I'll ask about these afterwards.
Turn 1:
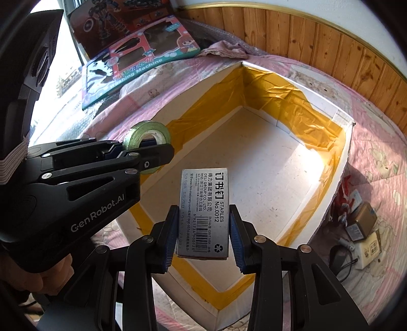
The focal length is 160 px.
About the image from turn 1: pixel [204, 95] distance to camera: 24.0 centimetres.
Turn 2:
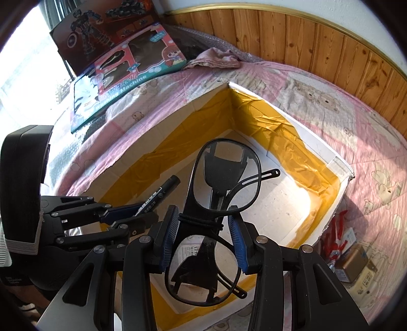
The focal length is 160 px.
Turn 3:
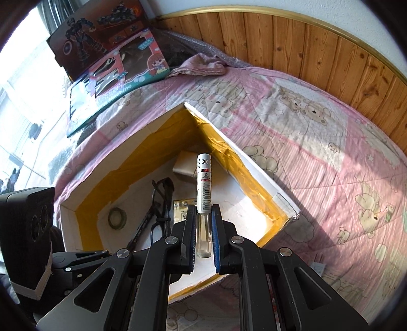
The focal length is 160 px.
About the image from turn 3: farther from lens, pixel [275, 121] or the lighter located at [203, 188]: Pixel [275, 121].
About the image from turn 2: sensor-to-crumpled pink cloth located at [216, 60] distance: 41.5 centimetres.
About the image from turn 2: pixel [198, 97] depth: 21.3 centimetres.
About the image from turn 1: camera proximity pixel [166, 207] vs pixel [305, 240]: Pixel [305, 240].
